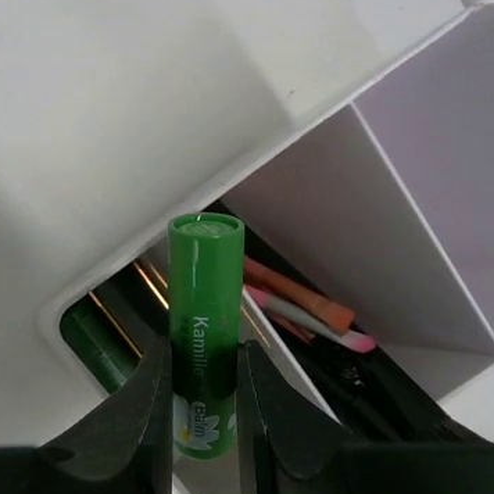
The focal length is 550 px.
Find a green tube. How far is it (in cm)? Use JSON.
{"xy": [204, 240], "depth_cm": 12.4}
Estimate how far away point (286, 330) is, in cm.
18.4
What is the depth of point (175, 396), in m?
0.141
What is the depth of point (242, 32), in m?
0.267
